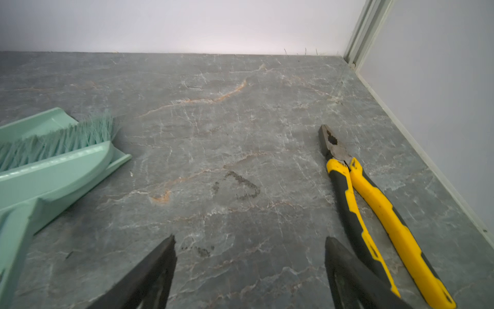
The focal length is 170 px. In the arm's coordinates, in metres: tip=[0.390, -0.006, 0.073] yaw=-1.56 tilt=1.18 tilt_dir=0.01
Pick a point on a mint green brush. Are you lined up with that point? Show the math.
Mint green brush: at (59, 155)
Spot straight below the gripper: (247, 268)
Offset right in the picture ≈ -0.194 m
Offset up in the picture ≈ 0.090 m
Picture right, in the arm's axes = (cos(yaw), sin(yaw)) = (cos(-1.56), sin(-1.56)) = (0.011, -1.000)
Picture up, in the arm's axes = (-sin(yaw), cos(yaw)) = (1.000, 0.011)
Move = offset right × picture right + offset up × picture up = -0.194 × (0.011, -1.000) + 0.090 × (1.000, 0.011) = (0.088, 0.195) m
Goal = tip + move = (0.390, -0.006) + (0.088, 0.195) = (0.478, 0.189) m
Distance to move = √(0.088² + 0.195²) = 0.214 m
Lined up (within 0.02 m)? 0.214 ≥ 0.02, so no
